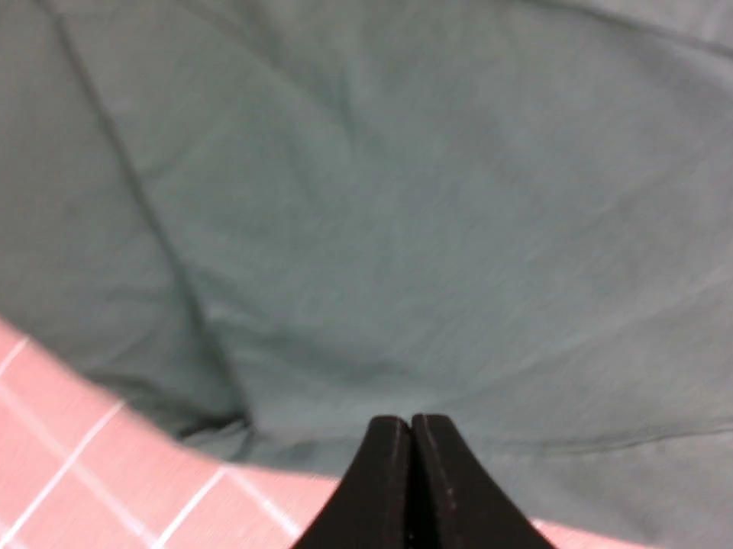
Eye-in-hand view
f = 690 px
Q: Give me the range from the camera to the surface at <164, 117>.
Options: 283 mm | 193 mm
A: 283 mm
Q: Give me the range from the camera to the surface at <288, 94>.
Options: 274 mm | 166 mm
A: 274 mm
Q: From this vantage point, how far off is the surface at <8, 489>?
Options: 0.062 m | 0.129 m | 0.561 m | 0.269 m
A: 0.269 m
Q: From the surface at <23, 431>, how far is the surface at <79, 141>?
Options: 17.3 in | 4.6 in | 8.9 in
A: 4.6 in
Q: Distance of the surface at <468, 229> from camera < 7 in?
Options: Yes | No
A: No
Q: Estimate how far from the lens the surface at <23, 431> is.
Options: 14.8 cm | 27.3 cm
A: 27.3 cm
